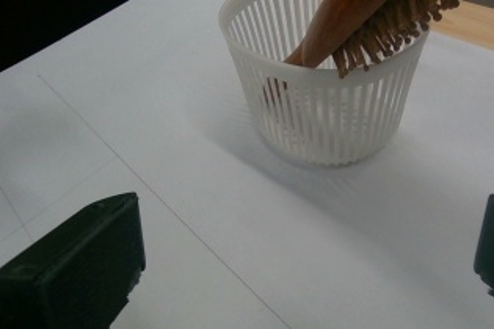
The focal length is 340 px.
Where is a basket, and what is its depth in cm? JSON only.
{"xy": [326, 118], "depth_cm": 21.2}
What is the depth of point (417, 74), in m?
0.306
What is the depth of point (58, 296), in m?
0.059
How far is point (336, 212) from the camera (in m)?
0.241
